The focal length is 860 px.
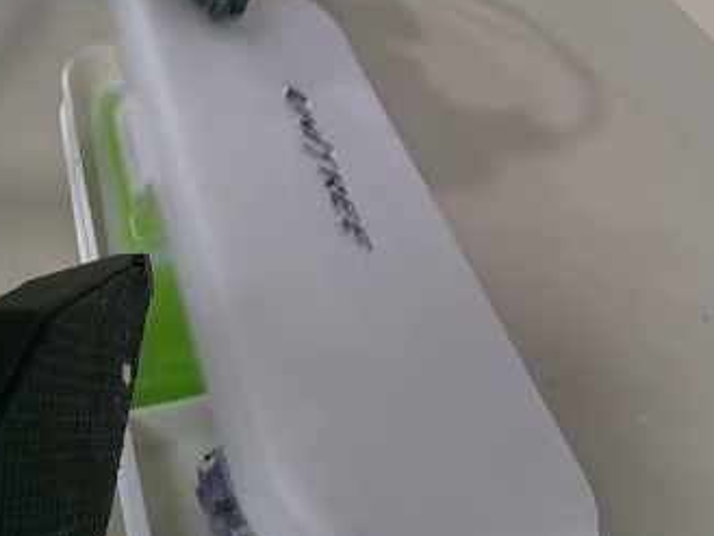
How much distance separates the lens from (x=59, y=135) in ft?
0.819

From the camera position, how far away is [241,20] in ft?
0.755

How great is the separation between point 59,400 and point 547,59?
0.287m

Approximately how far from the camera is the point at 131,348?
98 mm

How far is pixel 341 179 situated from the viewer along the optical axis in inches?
7.93

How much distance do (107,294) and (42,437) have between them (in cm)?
2.0

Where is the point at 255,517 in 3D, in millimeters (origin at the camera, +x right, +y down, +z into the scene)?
(-17, 42, 149)

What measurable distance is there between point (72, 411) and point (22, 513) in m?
0.012

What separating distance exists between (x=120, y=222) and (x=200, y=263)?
0.058 m

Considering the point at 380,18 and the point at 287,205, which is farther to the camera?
the point at 380,18

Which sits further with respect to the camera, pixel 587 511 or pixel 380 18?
pixel 380 18

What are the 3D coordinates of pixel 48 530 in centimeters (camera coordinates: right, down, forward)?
(-2.6, 2.2, 7.3)

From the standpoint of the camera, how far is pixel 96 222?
229 mm

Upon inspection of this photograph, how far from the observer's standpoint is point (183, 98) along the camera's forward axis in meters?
0.201

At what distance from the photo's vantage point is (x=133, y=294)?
0.097m

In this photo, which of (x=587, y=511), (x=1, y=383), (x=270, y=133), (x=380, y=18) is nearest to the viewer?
(x=1, y=383)

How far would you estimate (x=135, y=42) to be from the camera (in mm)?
212

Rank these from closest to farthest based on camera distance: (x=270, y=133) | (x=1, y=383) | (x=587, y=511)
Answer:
(x=1, y=383) < (x=587, y=511) < (x=270, y=133)

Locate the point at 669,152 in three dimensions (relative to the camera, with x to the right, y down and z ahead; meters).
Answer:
(0.111, -0.041, 0.301)

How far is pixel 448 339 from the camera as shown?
0.179 meters

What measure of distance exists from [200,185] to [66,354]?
0.364 feet

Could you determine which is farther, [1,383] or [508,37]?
[508,37]

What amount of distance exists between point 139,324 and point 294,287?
76mm
